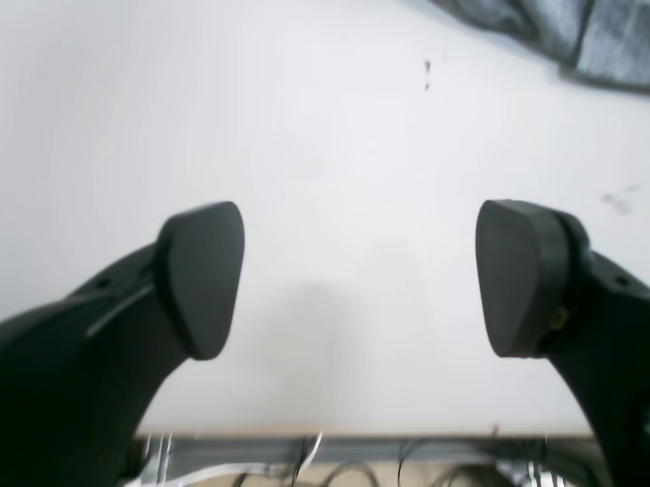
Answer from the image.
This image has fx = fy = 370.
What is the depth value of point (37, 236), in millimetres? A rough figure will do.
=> 221mm.
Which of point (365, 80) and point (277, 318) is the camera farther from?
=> Point (365, 80).
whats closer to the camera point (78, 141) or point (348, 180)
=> Point (348, 180).
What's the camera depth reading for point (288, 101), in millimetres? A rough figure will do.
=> 219mm.
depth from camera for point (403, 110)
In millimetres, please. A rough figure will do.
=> 204mm.
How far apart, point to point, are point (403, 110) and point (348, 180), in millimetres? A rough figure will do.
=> 54mm.
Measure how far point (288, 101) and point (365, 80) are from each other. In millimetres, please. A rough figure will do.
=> 47mm.
